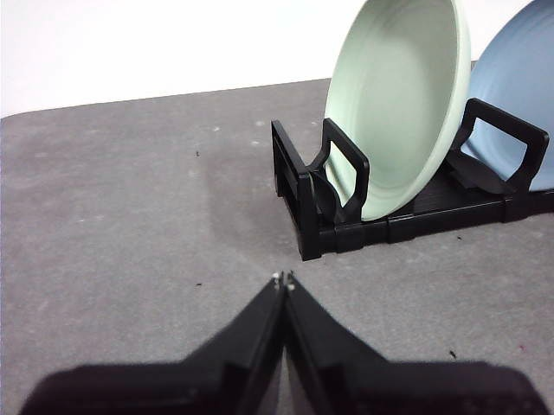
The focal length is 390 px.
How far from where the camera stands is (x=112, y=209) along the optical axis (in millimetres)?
401

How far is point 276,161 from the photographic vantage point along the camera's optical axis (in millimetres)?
401

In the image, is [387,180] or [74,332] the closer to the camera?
[74,332]

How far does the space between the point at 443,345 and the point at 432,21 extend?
0.228 meters

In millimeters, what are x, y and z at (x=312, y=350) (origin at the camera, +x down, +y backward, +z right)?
(30, -82, 6)

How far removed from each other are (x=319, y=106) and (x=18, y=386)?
522 millimetres

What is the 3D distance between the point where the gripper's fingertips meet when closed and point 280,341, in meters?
0.014

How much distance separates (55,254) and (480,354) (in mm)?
337

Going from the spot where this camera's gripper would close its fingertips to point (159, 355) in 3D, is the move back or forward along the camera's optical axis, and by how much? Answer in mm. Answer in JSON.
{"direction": "forward", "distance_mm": 128}

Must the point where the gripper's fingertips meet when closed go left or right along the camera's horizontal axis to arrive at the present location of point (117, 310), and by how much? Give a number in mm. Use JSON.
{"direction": "left", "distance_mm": 121}

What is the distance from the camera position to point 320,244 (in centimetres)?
32.3

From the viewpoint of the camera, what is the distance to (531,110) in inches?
15.55

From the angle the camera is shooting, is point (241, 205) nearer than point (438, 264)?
No

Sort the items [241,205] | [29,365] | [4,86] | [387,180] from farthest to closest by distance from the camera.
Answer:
[4,86]
[241,205]
[387,180]
[29,365]

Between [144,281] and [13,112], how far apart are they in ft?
1.868

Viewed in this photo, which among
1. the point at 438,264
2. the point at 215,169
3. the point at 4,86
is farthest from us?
the point at 4,86

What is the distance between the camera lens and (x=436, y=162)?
25.9cm

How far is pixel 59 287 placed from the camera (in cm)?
30.9

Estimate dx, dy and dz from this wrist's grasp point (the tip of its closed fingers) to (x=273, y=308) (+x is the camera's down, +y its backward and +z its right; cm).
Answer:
(-0.3, 2.0, -0.4)

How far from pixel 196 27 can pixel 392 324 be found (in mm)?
613

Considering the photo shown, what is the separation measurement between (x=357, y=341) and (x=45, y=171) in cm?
50.7

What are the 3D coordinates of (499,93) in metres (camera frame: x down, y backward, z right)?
(-0.122, -0.420, 0.229)

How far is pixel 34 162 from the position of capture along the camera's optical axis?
506 mm

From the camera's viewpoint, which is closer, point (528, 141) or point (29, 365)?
point (29, 365)

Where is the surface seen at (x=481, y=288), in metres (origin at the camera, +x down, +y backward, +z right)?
(0.058, -0.285, 0.143)

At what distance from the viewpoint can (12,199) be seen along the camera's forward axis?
1.403 ft

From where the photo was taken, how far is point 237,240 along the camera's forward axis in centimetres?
34.9
